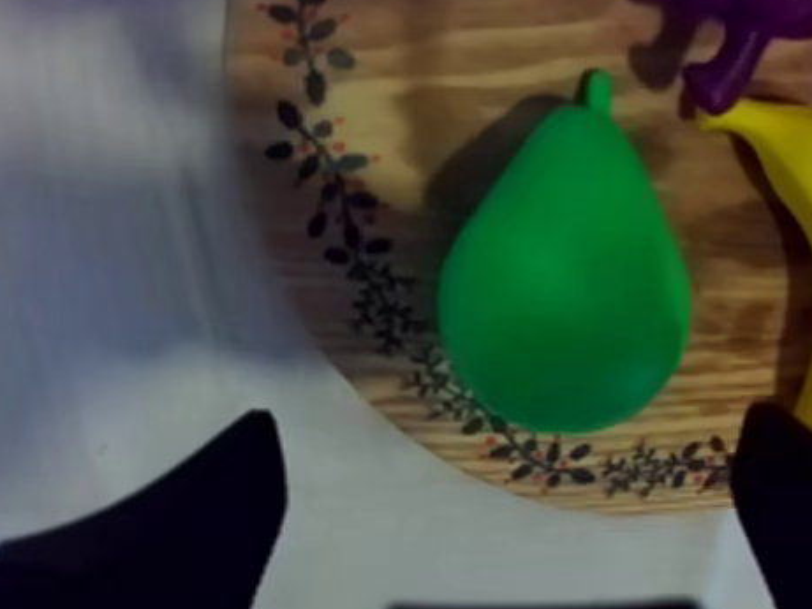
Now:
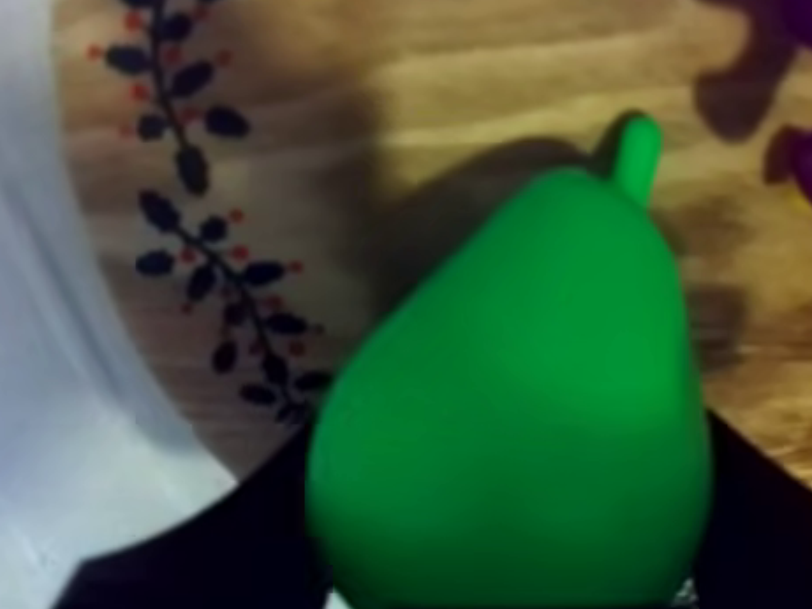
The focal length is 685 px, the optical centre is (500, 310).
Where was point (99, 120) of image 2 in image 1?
[258, 50]
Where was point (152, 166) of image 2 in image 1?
[288, 83]
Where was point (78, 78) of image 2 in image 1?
[248, 22]
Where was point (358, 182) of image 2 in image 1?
[421, 102]
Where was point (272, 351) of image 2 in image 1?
[351, 221]
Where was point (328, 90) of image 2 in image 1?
[407, 44]
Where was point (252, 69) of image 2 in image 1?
[362, 28]
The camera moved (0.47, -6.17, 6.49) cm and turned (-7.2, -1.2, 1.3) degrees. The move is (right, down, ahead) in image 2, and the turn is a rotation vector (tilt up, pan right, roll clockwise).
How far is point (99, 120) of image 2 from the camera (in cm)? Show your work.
Match in image 1: (258, 50)
Lens distortion: too large to triangulate
Depth ~ 10.9 cm
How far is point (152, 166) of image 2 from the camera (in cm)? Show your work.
Match in image 1: (288, 83)
Lens distortion: too large to triangulate
Depth ~ 11.5 cm
